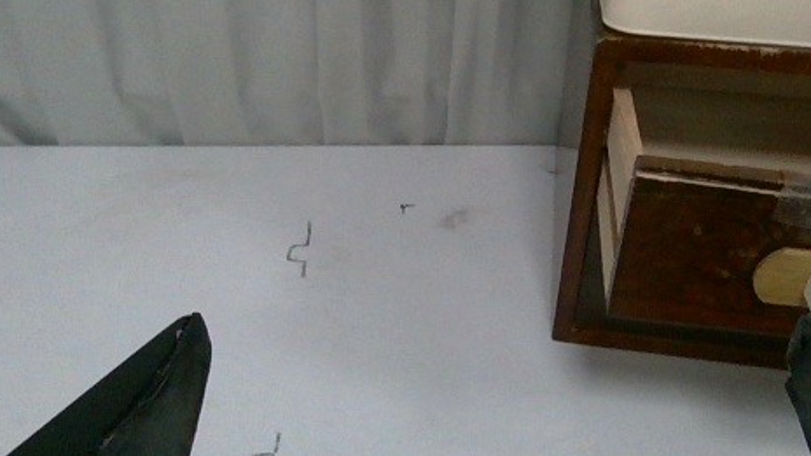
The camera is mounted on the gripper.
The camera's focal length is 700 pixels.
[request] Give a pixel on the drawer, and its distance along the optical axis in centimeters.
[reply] (701, 254), 29.2 cm
